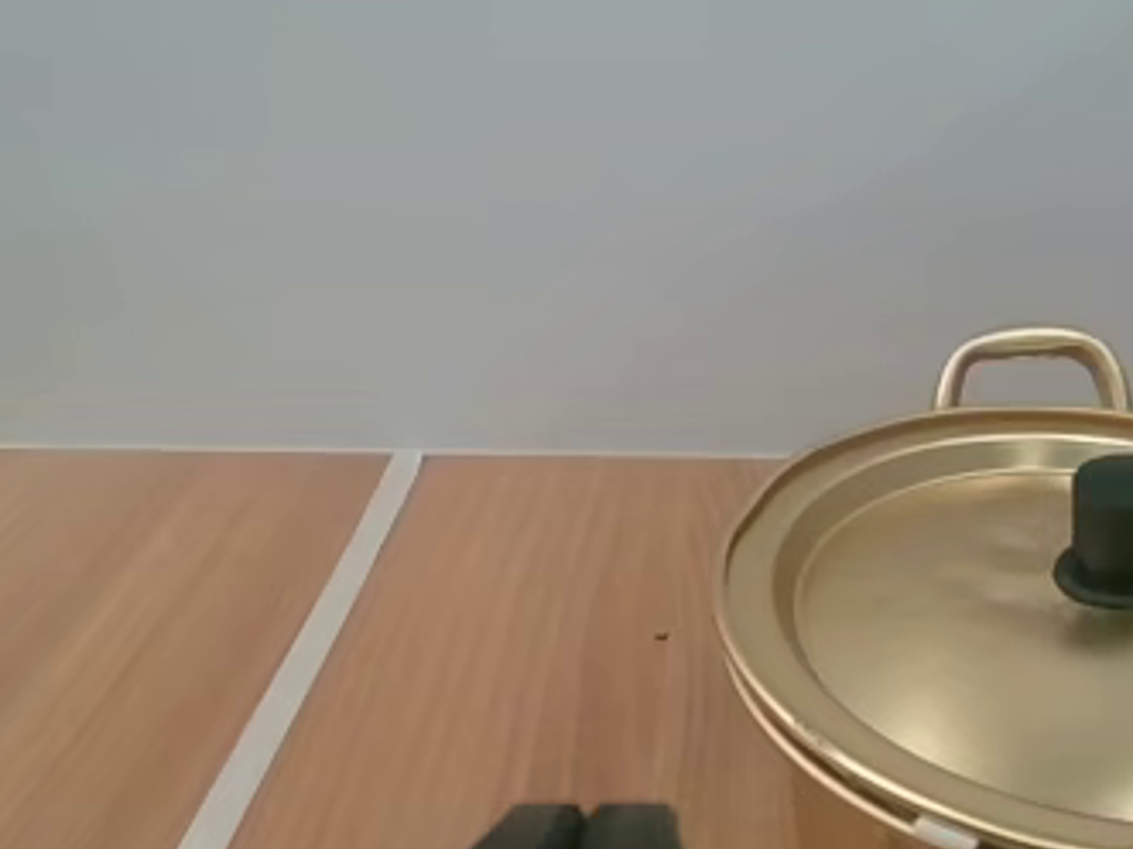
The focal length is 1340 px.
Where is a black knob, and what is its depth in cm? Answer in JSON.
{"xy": [1124, 566], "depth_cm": 27.1}
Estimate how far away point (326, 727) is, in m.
0.363
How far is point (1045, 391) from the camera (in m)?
0.484
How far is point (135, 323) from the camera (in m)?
0.487
